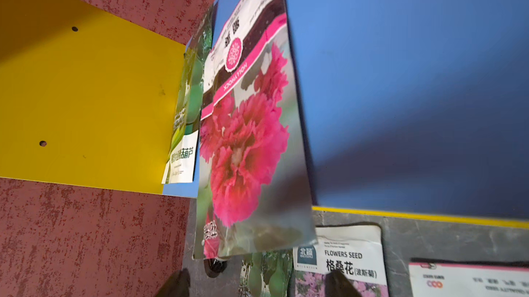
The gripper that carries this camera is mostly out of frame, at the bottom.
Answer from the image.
**How far am I from the blue board seen at (449,32), measured at the fingertips?
(a) 16 centimetres
(b) 4 centimetres
(c) 10 centimetres
(d) 6 centimetres**
c

**move needed by the fingertips to reach the hollyhock bag seen at (253,198), gripper frame
Roughly is fine.**
0 centimetres left; 1 centimetre up; 4 centimetres forward.

